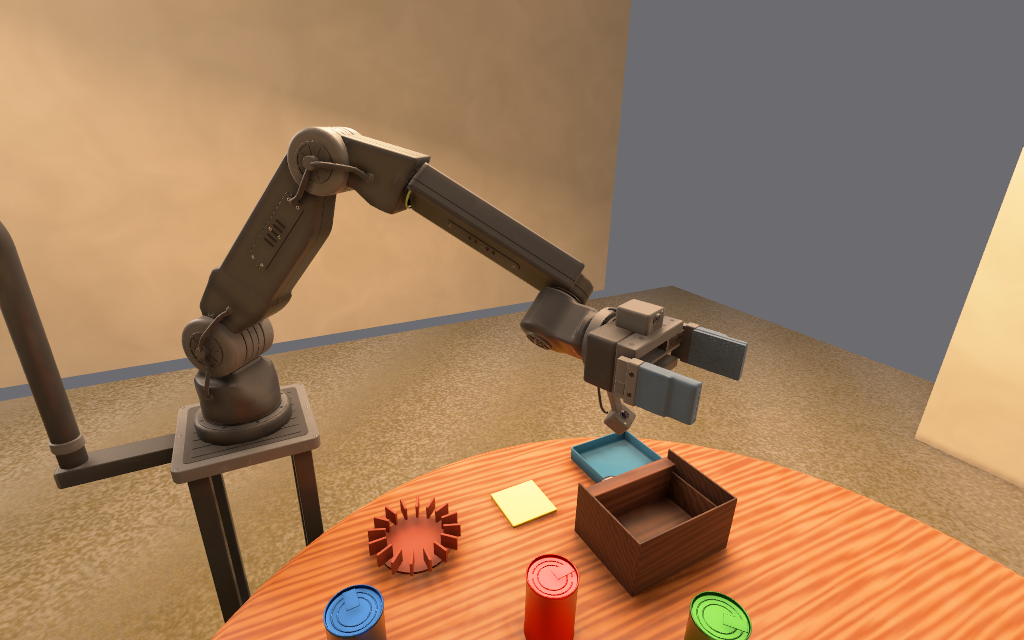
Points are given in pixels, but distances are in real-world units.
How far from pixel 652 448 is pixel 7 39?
10.470 ft

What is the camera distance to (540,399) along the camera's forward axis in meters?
2.633

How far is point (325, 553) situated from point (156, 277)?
2.762 meters

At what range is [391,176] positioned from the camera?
0.558m

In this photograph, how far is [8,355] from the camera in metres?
2.592

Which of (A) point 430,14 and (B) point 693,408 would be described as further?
(A) point 430,14

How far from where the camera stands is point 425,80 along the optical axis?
10.262 ft

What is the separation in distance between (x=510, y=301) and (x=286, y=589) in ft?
11.111

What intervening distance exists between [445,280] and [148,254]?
69.44 inches

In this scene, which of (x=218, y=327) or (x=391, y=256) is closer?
(x=218, y=327)

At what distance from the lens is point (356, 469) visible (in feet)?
6.801

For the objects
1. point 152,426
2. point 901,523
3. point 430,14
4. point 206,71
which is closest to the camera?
point 901,523

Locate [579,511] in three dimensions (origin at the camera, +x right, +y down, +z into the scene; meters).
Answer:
(0.099, 0.281, 0.733)

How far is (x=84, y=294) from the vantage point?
266.0 cm

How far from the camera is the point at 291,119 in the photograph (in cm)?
285.0

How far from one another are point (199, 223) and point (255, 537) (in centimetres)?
189.4

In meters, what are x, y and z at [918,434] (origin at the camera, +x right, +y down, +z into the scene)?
(1.917, 0.540, 2.356)

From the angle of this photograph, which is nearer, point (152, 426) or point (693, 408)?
point (693, 408)

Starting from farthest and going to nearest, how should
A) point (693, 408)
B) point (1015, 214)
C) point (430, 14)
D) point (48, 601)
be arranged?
point (430, 14), point (1015, 214), point (48, 601), point (693, 408)

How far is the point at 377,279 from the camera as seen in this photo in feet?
11.169

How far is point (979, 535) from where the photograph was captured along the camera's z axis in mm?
1806

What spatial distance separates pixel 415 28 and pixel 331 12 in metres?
0.483

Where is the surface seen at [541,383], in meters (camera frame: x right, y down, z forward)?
(0.165, 0.356, 2.796)
